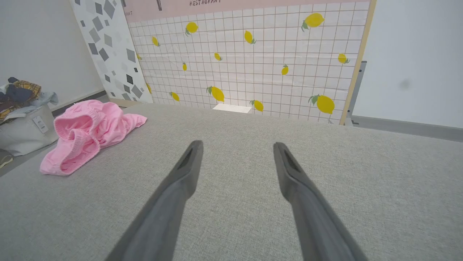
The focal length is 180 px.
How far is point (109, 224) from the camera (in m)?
0.24
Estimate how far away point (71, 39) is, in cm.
149.8
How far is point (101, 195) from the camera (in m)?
0.28
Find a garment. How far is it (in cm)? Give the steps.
Pixel: (90, 134)
Opposite edges: (69, 107), (98, 152)
Span in pixels = sqrt((98 - 69)^2 + (152 - 107)^2) = 54 px
True span ≈ 10.9 cm
Distance from the camera = focal length * true span / span in pixels = 180 * 10.9 / 54 = 36.3 cm
